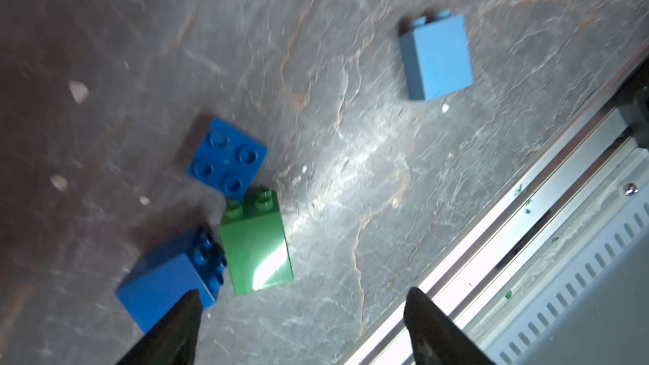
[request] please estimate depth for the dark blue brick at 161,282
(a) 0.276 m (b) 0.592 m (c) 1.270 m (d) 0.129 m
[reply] d
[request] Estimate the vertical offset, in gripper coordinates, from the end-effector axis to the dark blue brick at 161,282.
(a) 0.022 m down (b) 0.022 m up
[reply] a
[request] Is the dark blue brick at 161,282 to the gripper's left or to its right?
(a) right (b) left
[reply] b
